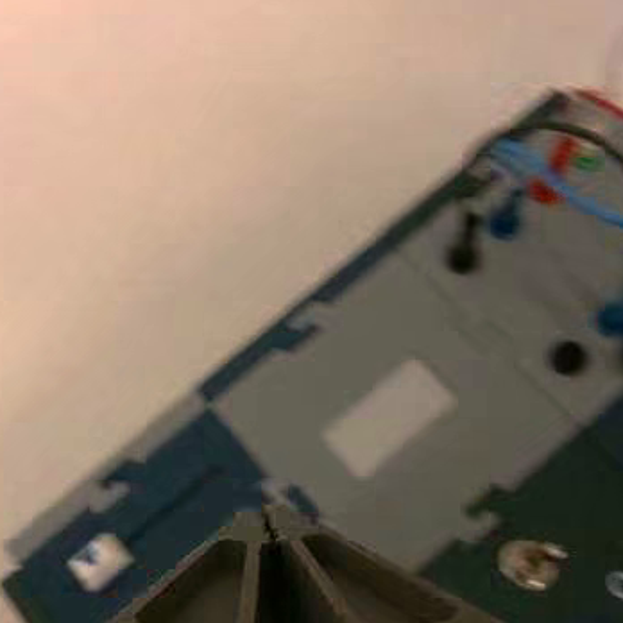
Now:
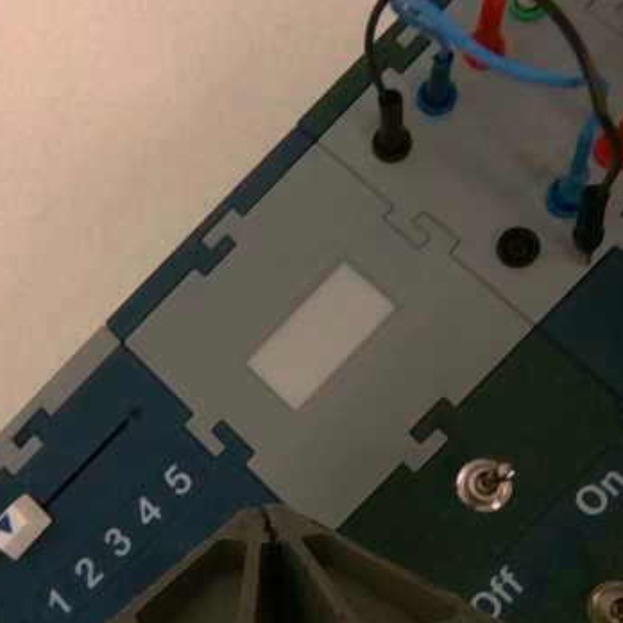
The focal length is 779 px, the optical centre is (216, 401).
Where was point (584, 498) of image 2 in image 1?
[617, 584]
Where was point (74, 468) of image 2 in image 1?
[155, 513]
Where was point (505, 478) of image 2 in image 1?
[547, 560]
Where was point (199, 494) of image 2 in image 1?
hidden
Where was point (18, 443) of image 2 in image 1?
[105, 485]
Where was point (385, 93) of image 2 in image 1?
[466, 215]
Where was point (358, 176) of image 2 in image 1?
[433, 283]
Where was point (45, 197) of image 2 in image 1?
[132, 272]
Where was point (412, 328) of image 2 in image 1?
[471, 419]
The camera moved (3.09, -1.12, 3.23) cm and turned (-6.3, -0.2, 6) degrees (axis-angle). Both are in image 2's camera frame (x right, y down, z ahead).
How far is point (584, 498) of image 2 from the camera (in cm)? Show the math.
Same point in image 1: (617, 584)
Lens distortion: small
With the camera's turn undone = (617, 584) rotated by (6.3, 0.2, -6) degrees = (626, 454)
Disparity in y = 454 − 498 = -44 px
Pixels from centre = 454 − 401 = 53 px
Depth = (focal length × move down − pixels from centre × move ahead) / disparity = (779 × (-1.12) − 53 × 3.23) / (-44) = (-872.48 − 171.19) / (-44) = -1043.67 / (-44) = 23.7 cm
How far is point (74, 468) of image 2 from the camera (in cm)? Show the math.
Same point in image 1: (155, 513)
Lens distortion: small
With the camera's turn undone = (155, 513) rotated by (6.3, 0.2, -6) degrees = (166, 432)
Disparity in x = 166 − 74 = 92 px
Pixels from centre = 166 − 216 = -50 px
Depth = (focal length × move right − pixels from centre × move ahead) / disparity = (779 × 3.09 − (-50) × 3.23) / 92 = (2407.11 − (-161.5)) / 92 = 2568.61 / 92 = 27.9 cm
